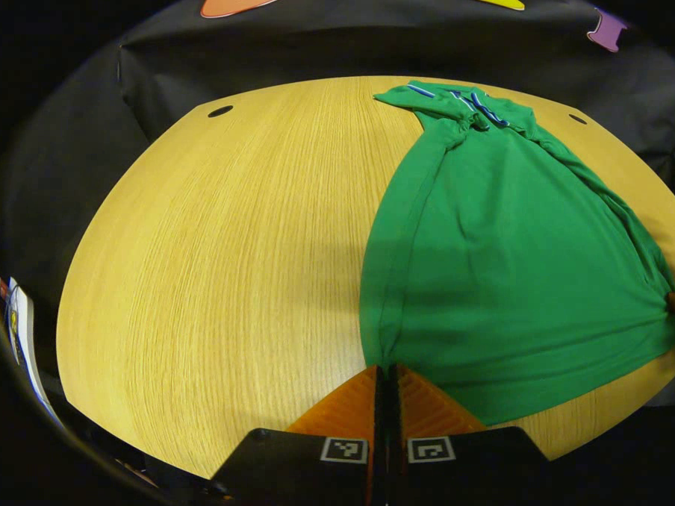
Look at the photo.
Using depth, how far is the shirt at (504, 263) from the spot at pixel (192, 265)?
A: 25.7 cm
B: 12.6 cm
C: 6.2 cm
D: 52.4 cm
A
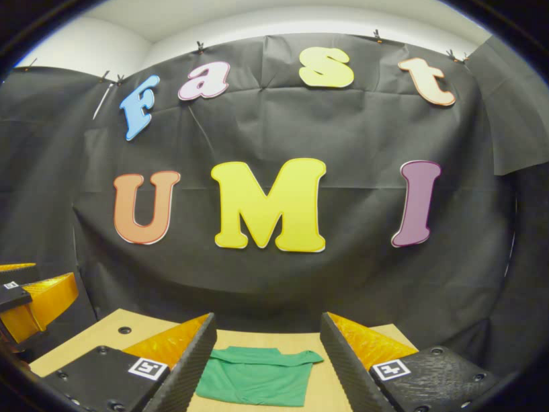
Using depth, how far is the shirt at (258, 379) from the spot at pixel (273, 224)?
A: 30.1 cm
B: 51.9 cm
B
